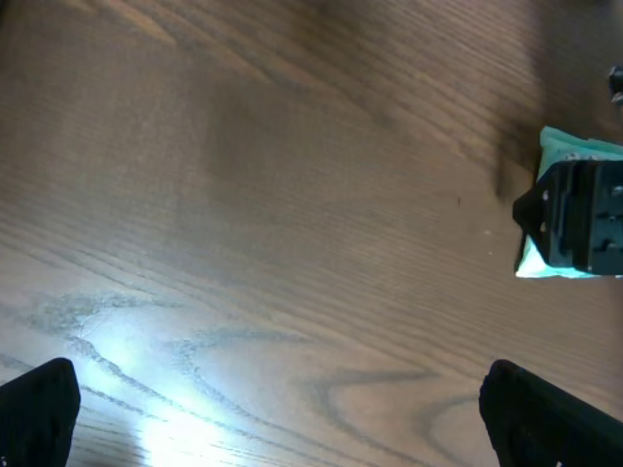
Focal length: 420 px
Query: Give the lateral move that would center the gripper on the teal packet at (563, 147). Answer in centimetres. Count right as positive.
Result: 23.8
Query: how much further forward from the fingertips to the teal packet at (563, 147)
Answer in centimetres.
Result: 27.6
